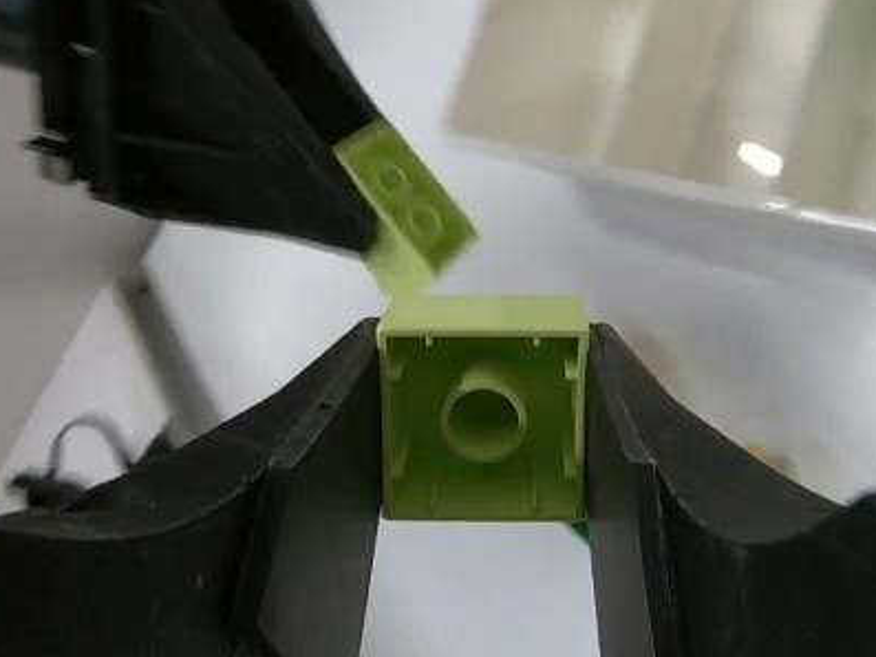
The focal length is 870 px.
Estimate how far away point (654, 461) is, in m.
0.086
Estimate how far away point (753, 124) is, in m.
0.435
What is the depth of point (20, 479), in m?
0.564
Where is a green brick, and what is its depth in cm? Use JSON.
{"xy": [484, 373], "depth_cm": 12.9}
